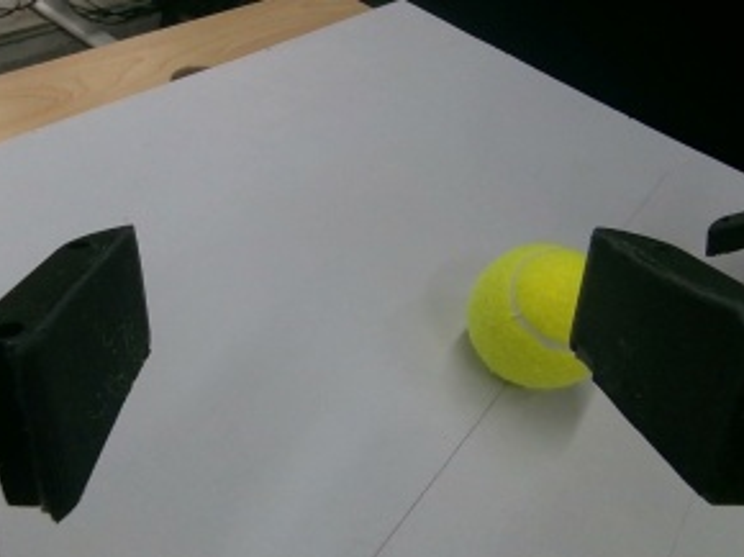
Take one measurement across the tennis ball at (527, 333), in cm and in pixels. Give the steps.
Real span ≈ 6.3 cm
Edges: (524, 245), (530, 386)
Apparent span = √((530 - 524)² + (386 - 245)²) = 141 px
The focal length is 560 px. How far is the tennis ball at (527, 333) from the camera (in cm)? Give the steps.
Depth = focal length · real span / apparent span = 560 · 6.3 / 141 = 25.0 cm
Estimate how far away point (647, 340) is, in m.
0.086
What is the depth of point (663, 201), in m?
0.408
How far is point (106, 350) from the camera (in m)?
0.088
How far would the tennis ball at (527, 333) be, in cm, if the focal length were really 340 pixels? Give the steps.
Depth = focal length · real span / apparent span = 340 · 6.3 / 141 = 15.2 cm
